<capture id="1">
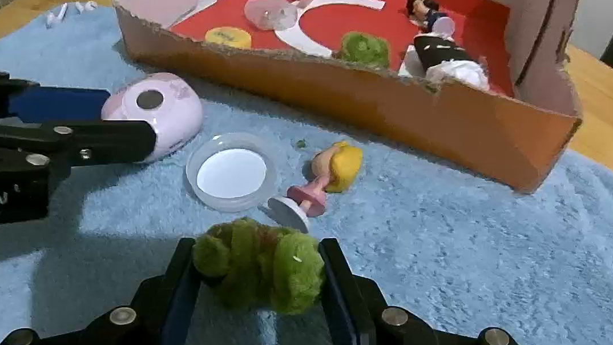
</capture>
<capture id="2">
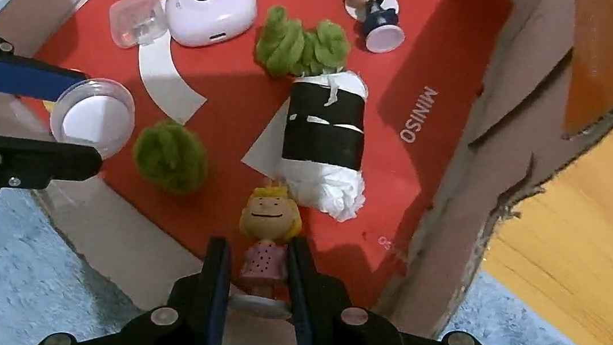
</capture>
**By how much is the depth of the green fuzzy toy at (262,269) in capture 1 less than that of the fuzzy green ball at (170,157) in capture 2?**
0.032 metres

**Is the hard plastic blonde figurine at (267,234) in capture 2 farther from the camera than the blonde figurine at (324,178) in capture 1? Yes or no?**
no

